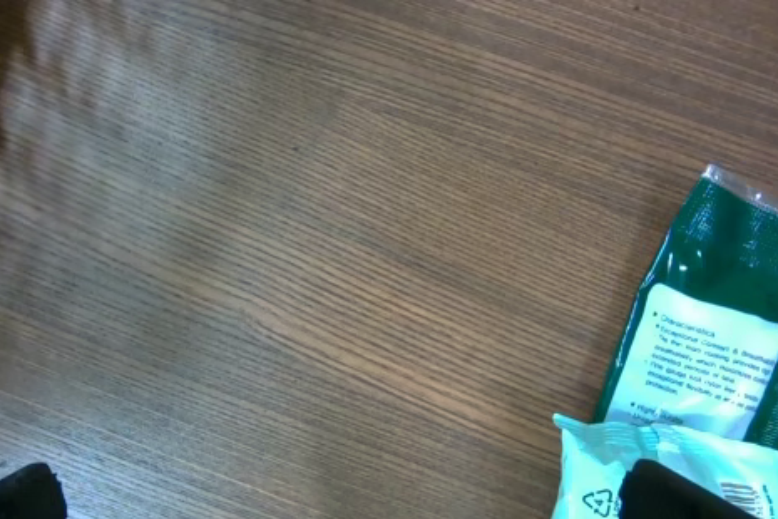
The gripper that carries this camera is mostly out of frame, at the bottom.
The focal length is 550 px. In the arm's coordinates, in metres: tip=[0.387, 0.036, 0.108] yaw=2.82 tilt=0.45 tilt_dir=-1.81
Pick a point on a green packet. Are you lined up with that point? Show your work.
Green packet: at (748, 365)
Where the gripper would land: (355, 387)
Gap right in the image ≈ 0.145 m
Gap up in the image ≈ 0.013 m
Image right, in the arm's axes = (cos(yaw), sin(yaw)) = (cos(2.82), sin(2.82)) = (-0.949, 0.316)
Image up, in the arm's axes = (-sin(yaw), cos(yaw)) = (-0.316, -0.949)
Move = gap right · image right + gap up · image up = 0.145 · (-0.949, 0.316) + 0.013 · (-0.316, -0.949) = (-0.142, 0.033) m
Goal = tip + move = (0.387, 0.036) + (-0.142, 0.033) = (0.245, 0.069) m
Length of the move = √((-0.142)² + 0.033²) = 0.146 m
Lined up (within 0.02 m)? 0.146 ≥ 0.02, so no
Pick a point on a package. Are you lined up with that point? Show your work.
Package: at (743, 471)
Where the gripper would land: (355, 387)
Gap right in the image ≈ 0.134 m
Gap up in the image ≈ -0.023 m
Image right, in the arm's axes = (cos(yaw), sin(yaw)) = (cos(2.82), sin(2.82)) = (-0.949, 0.316)
Image up, in the arm's axes = (-sin(yaw), cos(yaw)) = (-0.316, -0.949)
Move = gap right · image right + gap up · image up = 0.134 · (-0.949, 0.316) + (-0.023) · (-0.316, -0.949) = (-0.120, 0.064) m
Goal = tip + move = (0.387, 0.036) + (-0.120, 0.064) = (0.267, 0.100) m
Length of the move = √((-0.120)² + 0.064²) = 0.136 m
Lined up (within 0.02 m)? 0.136 ≥ 0.02, so no
